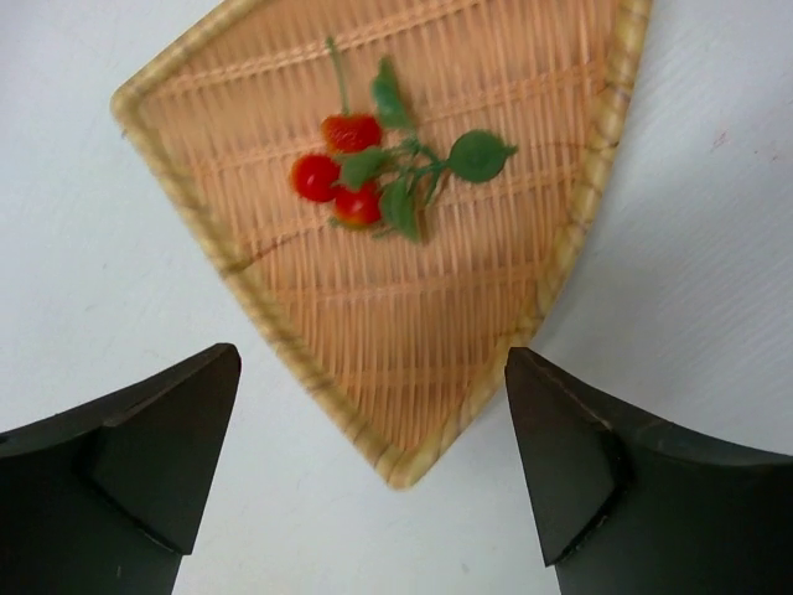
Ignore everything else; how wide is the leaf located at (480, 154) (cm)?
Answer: Roughly 2.4 cm
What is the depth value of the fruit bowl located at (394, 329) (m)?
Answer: Roughly 0.236 m
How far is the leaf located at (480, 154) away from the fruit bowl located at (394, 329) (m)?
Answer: Roughly 0.089 m
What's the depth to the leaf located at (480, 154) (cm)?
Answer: Roughly 20.9 cm
